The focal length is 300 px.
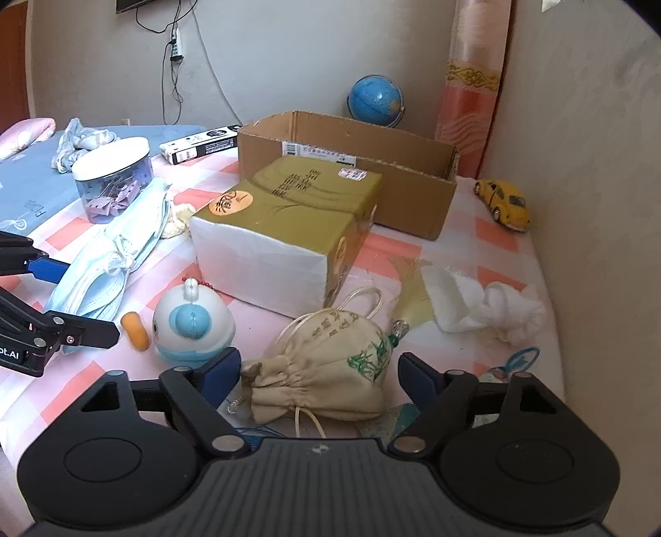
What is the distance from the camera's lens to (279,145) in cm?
27.9

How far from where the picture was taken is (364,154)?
378 millimetres

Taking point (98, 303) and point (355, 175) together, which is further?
point (355, 175)

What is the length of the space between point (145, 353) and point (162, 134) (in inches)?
35.02

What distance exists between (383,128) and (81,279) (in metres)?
0.361

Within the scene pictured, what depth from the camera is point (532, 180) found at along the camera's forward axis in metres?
0.349

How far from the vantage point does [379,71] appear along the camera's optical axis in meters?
1.001

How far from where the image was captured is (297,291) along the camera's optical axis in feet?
0.592

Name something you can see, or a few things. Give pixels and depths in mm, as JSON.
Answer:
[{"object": "knotted white cloth", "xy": [488, 306], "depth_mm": 177}, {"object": "yellow toy car", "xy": [504, 203], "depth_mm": 321}, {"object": "beige drawstring pouch", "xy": [331, 364], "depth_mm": 139}]

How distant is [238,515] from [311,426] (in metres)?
0.111

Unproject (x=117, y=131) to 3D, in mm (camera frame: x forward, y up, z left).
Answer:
(835, 546, 731)

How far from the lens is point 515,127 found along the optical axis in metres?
0.455

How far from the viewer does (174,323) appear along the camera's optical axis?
13.4cm

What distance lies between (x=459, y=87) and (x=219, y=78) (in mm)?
1160

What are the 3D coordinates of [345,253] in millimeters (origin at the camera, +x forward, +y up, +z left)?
(197, 19, -16)

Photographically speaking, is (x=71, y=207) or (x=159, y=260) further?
(x=71, y=207)

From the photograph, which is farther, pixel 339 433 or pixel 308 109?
pixel 308 109

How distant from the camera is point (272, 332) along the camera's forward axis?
7.50 inches
